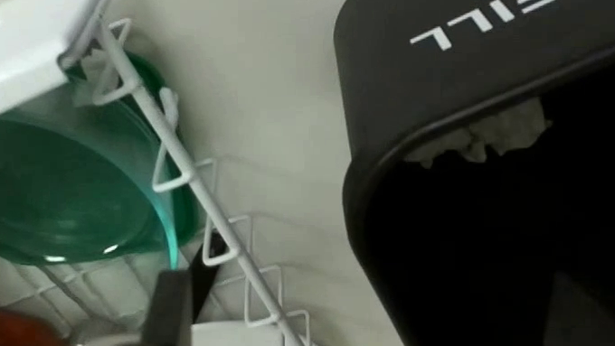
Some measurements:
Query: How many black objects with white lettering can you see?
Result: I can see one black object with white lettering.
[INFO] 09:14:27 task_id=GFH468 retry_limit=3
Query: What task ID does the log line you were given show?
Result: GFH468
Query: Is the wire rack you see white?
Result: Yes, the wire rack is white.
Query: For my depth test, please say which of the spot at pixel 307,236 and the spot at pixel 303,78 is the farther object.
Result: the spot at pixel 307,236
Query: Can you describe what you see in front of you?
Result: I see a white wire rack on the left with a shiny green container in or behind it, and a reddish object in the bottom left corner. On the right is a black object with white lettering and a dark opening, with something pale and crumpled inside. The surface behind them is pale.
